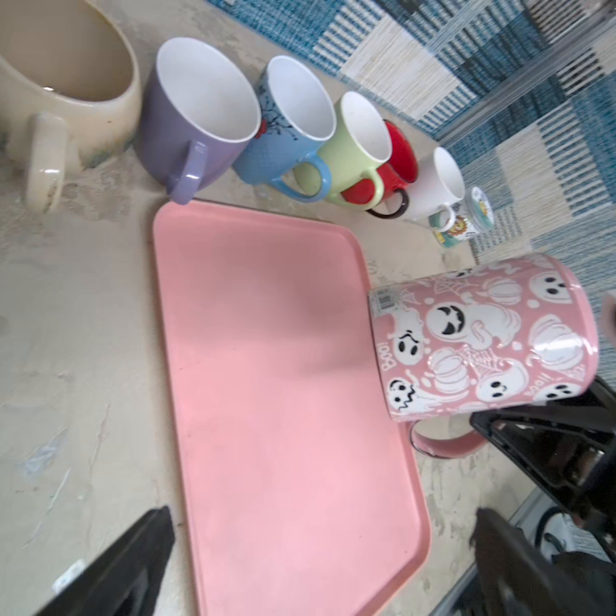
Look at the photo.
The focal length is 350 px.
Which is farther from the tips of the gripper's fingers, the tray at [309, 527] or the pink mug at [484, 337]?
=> The tray
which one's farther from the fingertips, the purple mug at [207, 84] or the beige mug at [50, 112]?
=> The purple mug
